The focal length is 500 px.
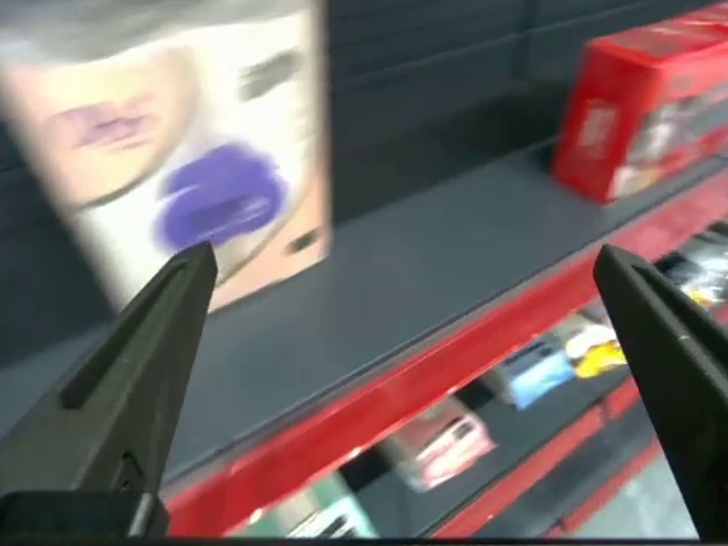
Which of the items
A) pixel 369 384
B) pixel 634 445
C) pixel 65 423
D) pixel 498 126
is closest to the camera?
pixel 65 423

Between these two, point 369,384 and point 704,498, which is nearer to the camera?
point 704,498

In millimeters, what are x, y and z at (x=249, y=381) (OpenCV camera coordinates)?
(-71, 67, 309)

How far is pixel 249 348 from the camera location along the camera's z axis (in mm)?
329

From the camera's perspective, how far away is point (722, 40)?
377 millimetres

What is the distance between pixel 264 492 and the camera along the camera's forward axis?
11.53 inches

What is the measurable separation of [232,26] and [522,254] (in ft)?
0.828

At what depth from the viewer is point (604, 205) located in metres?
0.423

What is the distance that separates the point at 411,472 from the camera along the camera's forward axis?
666 millimetres

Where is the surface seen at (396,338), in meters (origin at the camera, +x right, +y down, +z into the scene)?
(0.021, 0.044, 0.329)

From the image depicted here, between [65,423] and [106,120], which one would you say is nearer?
[65,423]

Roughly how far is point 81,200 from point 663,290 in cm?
26.7

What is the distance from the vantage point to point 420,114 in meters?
0.594

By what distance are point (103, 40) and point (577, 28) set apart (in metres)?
0.701

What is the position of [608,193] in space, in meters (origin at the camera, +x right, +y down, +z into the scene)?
(0.207, -0.067, 0.424)

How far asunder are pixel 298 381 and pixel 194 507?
0.087 m

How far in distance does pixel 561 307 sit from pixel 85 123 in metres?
0.338

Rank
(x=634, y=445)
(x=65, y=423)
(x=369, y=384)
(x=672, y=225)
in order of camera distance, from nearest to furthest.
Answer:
(x=65, y=423) → (x=369, y=384) → (x=672, y=225) → (x=634, y=445)

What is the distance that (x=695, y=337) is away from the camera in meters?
0.096

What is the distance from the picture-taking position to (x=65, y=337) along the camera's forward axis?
13.40 inches

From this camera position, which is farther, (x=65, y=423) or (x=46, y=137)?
(x=46, y=137)

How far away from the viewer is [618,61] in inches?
14.96

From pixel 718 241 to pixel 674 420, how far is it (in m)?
1.078
